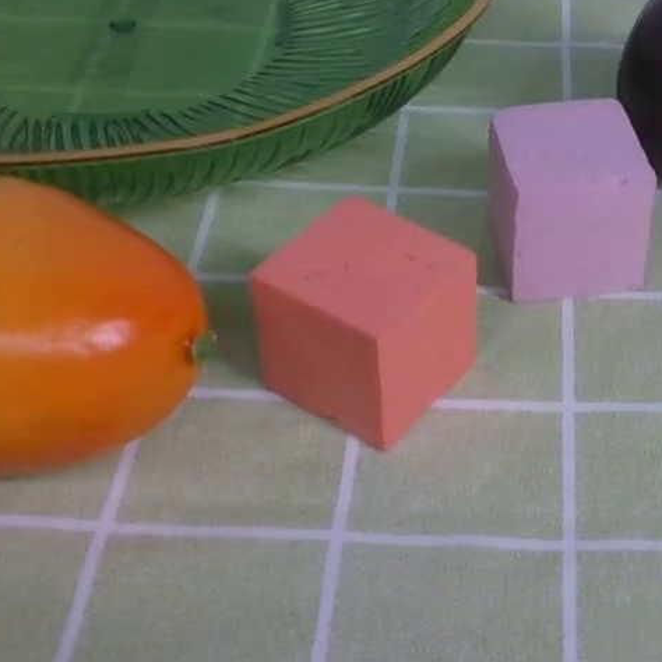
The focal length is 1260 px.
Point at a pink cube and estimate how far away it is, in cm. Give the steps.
Pixel: (574, 185)
Edges: (566, 102), (581, 297)
Span in pixels = √((581 − 566)² + (297 − 102)²) = 196 px
Physical span ≈ 4.8 cm
Distance from the camera = focal length × physical span / span in pixels = 1260 × 4.8 / 196 = 30.9 cm
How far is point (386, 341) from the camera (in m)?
0.259
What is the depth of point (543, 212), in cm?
29.4
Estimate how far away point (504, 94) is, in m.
0.381
